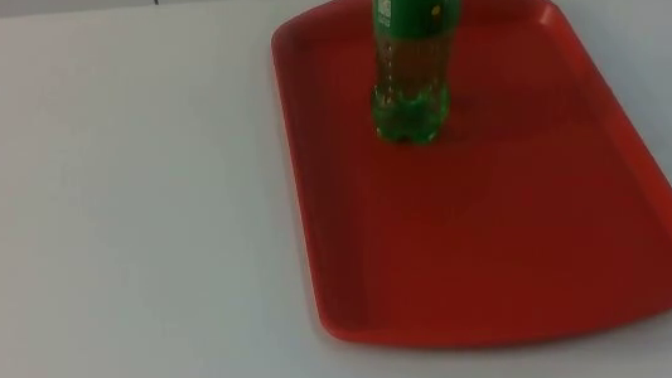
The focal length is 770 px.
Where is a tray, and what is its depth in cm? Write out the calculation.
Location: (533, 226)
Edges: (298, 193), (637, 134)
Size in pixels = √((637 − 298)² + (193 − 134)²) = 344 px
Actual size ≈ 25.7 cm
Distance from the camera = focal length × actual size / size in pixels = 770 × 25.7 / 344 = 57.5 cm
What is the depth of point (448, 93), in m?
0.58
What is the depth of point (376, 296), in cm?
49.5
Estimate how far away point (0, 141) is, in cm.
60.4
